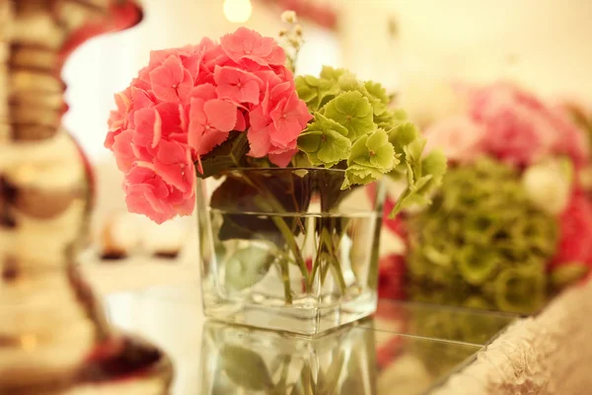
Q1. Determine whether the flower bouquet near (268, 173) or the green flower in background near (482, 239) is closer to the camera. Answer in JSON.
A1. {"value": "flower bouquet"}

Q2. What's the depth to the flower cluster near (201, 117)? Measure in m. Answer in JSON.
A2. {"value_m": 0.491}

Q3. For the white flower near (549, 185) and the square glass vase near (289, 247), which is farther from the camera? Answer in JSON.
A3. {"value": "white flower"}

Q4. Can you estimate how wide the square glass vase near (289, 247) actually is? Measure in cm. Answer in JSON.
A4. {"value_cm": 11.1}

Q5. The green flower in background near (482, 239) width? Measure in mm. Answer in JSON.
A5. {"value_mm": 139}

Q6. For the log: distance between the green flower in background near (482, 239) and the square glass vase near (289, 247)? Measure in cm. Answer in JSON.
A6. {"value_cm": 28.6}

